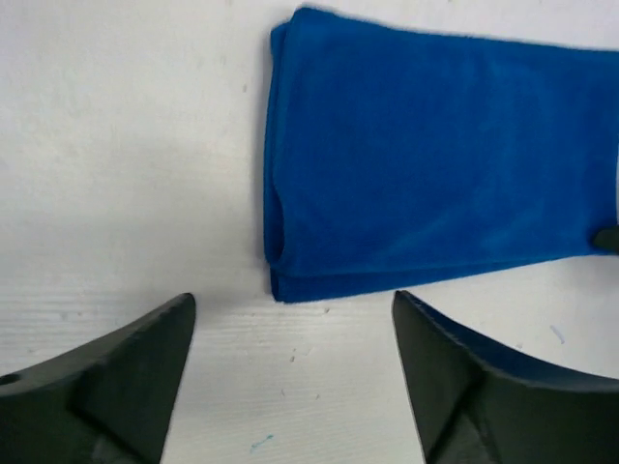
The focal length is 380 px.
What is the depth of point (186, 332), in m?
0.13
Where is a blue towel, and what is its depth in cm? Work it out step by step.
Location: (428, 157)
Endpoints: (437, 280), (445, 35)
Size in pixels = √((445 - 437)² + (280 - 35)²) = 245 px
Physical size ≈ 16.5 cm
Depth = focal length × physical size / size in pixels = 380 × 16.5 / 245 = 25.6 cm
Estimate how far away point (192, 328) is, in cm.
14.1
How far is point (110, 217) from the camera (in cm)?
18.8
